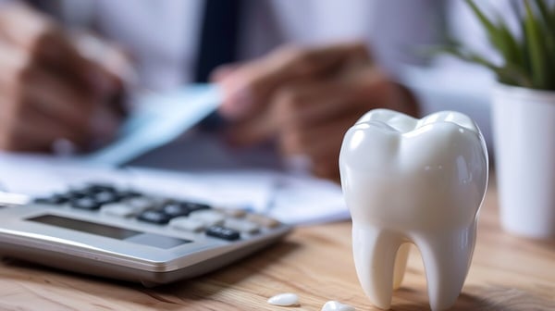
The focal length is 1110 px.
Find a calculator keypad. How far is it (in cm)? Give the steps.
Location: (163, 212)
Edges: (37, 199), (277, 225)
Size in pixels = sqrt((277 - 37)**2 + (225 - 199)**2) = 241 px
Physical size ~ 10.2 cm
Depth = focal length * physical size / size in pixels = 1110 * 10.2 / 241 = 47.0 cm
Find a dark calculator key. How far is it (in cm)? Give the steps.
Location: (223, 232)
Edges: (206, 230), (240, 236)
Size in pixels = sqrt((240 - 206)**2 + (236 - 230)**2) = 35 px
Physical size ~ 1.4 cm
Depth = focal length * physical size / size in pixels = 1110 * 1.4 / 35 = 44.4 cm
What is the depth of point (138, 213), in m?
0.468
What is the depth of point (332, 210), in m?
0.538
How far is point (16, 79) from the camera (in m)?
0.619
